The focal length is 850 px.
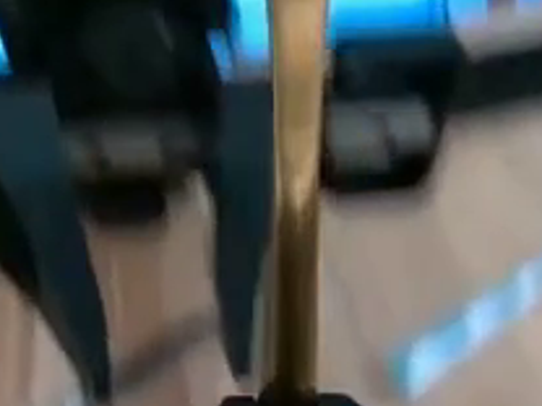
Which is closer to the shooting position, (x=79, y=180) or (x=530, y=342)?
(x=79, y=180)

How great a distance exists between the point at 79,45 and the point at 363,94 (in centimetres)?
7.9

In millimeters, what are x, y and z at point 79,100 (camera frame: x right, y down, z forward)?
(-51, -27, 225)

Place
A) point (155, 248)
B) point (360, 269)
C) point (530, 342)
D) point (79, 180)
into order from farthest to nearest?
point (155, 248)
point (360, 269)
point (530, 342)
point (79, 180)

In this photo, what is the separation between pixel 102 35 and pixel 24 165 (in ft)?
0.161

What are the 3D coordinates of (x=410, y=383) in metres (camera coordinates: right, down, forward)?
(0.059, 0.078, 0.364)

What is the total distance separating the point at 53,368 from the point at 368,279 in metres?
0.165

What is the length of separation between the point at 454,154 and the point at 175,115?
330 mm

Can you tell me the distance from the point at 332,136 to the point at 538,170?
0.290 m

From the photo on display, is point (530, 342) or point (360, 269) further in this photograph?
point (360, 269)

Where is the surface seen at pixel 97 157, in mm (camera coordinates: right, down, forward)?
(-47, -12, 228)

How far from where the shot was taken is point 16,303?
1.492 feet

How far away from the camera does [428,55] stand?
0.240 meters

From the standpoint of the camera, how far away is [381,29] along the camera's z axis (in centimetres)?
23.6

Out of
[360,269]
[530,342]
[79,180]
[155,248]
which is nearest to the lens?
[79,180]

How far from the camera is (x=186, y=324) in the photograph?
422 mm

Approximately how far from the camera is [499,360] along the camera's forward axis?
37.5 cm

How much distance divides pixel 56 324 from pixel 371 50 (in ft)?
0.376

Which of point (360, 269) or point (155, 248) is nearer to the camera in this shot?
point (360, 269)

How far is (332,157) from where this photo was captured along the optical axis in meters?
0.254

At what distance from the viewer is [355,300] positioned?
1.387ft

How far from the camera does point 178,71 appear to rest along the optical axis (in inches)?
9.04

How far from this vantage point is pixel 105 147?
0.228m
